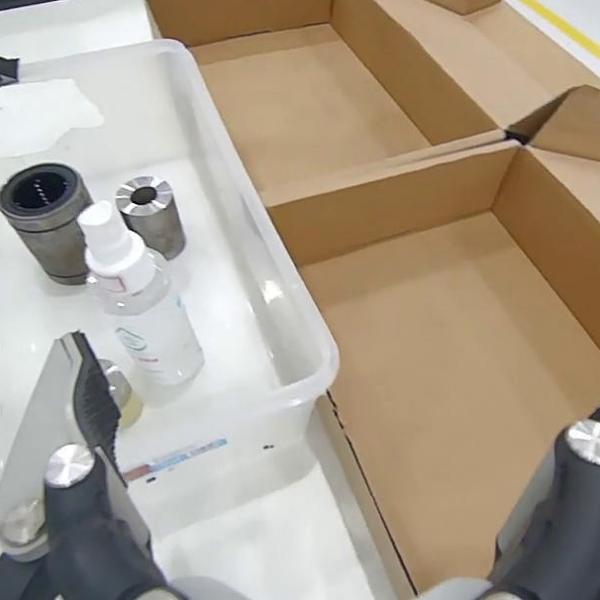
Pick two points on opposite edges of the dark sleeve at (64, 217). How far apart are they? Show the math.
Physical size ≈ 5.2 cm
Opposite edges: (25, 246), (91, 198)
Size in pixels = √((91 - 25)² + (246 - 198)²) = 82 px
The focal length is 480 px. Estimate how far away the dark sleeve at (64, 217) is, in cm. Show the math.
Distance = focal length · physical size / size in pixels = 480 · 5.2 / 82 = 30.4 cm
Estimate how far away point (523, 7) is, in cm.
208.1
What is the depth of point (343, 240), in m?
0.362
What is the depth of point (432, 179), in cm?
35.2
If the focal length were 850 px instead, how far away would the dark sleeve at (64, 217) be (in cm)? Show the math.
Distance = focal length · physical size / size in pixels = 850 · 5.2 / 82 = 53.9 cm
